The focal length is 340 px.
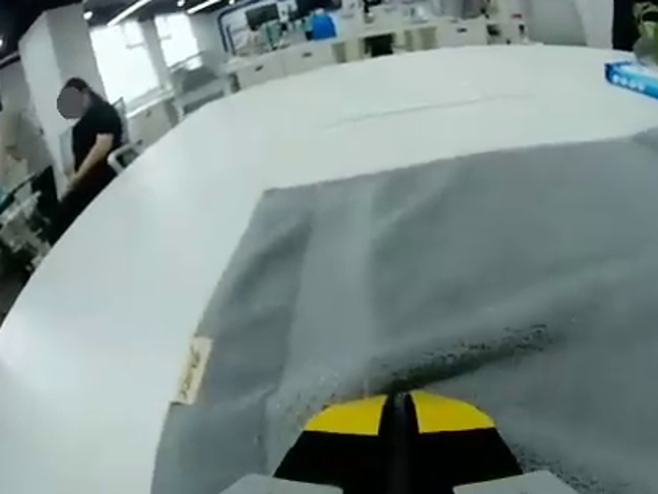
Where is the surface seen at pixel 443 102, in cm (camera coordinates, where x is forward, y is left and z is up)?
(40.2, -14.7, 19.6)

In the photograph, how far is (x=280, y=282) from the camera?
0.20 meters

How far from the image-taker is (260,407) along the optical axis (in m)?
0.14

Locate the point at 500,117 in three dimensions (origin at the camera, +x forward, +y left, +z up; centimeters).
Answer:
(32.3, -18.8, 14.9)

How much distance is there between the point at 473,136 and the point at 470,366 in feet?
0.83

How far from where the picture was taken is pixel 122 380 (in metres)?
0.17

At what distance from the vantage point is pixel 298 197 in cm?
28.5

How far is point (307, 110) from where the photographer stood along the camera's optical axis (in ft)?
1.75

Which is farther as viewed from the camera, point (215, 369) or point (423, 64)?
point (423, 64)

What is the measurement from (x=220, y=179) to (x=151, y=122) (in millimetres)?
2691

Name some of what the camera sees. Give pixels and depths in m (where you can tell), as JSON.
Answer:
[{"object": "broad white table", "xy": [111, 361]}, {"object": "small pale label", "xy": [193, 371], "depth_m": 0.167}]

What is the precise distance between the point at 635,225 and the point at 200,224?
35.1cm

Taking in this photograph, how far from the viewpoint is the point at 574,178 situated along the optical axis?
0.20 m

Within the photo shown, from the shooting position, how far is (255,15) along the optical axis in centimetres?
434.2

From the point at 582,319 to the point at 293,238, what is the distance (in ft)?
0.61

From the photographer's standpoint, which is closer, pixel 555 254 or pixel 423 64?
pixel 555 254

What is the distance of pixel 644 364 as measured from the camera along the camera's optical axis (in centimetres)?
8.6

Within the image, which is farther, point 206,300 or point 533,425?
point 206,300
